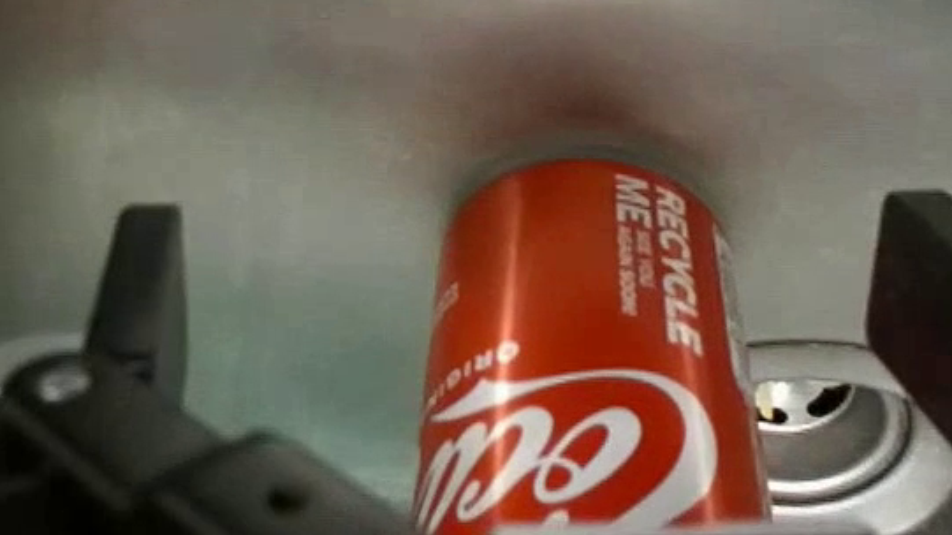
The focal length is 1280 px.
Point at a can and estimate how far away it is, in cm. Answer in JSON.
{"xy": [592, 435], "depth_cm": 19.3}
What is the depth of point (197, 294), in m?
0.279
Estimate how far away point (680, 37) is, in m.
0.231
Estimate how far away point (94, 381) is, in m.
0.113
